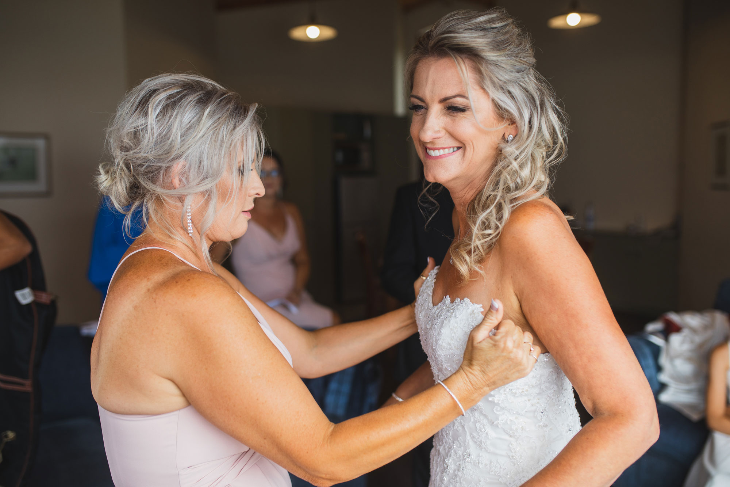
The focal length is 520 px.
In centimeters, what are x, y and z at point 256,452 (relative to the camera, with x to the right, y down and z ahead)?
(-28, 53, 133)

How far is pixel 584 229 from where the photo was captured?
7.01m

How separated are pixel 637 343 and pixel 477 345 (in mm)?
2276

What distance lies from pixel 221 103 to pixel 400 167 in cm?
657

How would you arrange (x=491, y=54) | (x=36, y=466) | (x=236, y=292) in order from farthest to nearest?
(x=36, y=466) > (x=491, y=54) > (x=236, y=292)

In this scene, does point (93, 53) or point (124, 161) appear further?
point (93, 53)

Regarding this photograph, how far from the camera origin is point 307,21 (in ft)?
22.2

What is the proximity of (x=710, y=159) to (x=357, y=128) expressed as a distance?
4122mm

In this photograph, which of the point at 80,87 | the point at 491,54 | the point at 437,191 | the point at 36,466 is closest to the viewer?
the point at 491,54

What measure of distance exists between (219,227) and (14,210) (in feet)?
12.4

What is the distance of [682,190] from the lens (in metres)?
6.20

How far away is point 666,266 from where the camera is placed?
20.2 ft

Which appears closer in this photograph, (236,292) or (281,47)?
(236,292)

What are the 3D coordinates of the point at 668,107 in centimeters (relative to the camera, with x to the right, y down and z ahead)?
(370, -166, 637)

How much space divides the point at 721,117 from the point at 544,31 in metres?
3.11

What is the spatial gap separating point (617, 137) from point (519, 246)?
22.0 feet

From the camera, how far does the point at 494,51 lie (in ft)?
4.28

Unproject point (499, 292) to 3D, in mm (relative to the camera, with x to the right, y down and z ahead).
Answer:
(322, 116, 1246)

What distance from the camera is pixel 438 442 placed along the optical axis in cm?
155

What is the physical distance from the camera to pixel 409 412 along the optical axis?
1.10 m

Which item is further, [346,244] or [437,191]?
[346,244]

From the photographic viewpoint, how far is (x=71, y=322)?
14.9ft

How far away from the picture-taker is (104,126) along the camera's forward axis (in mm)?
4289
